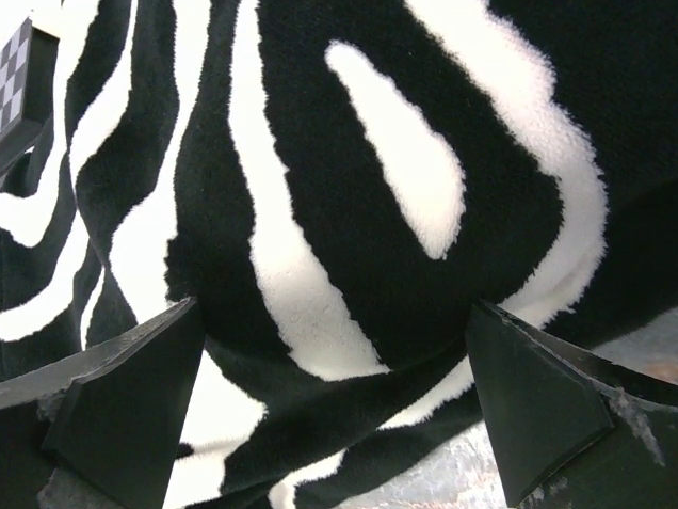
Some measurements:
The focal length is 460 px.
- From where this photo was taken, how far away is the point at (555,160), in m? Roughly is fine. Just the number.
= 0.12
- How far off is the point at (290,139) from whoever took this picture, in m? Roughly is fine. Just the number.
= 0.14
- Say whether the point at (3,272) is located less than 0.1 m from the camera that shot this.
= Nope
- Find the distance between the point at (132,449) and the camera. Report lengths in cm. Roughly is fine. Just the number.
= 10
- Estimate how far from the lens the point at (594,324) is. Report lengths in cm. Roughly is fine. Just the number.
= 15
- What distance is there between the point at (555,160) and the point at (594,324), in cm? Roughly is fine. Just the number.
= 6
